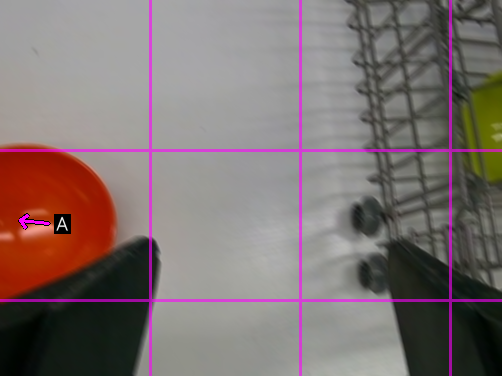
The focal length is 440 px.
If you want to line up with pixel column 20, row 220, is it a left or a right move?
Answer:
left
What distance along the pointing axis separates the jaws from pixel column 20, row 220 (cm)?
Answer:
around 10.5 cm
